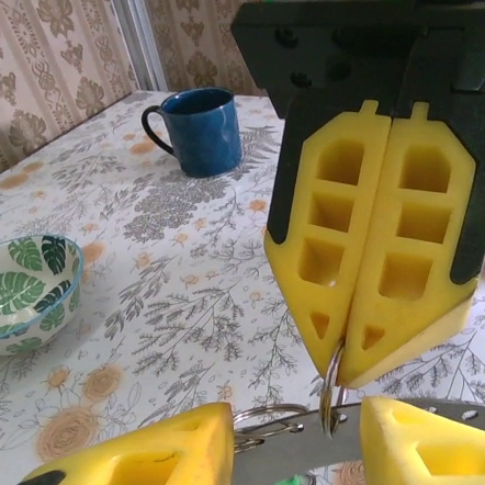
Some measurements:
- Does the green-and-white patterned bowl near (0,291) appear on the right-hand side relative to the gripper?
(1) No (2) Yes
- 1
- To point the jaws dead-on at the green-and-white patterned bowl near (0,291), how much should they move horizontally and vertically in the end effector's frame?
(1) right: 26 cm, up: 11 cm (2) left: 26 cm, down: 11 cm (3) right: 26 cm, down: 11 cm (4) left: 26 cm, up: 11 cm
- 2
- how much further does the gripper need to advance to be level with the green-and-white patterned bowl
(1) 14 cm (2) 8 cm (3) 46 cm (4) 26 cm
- 4
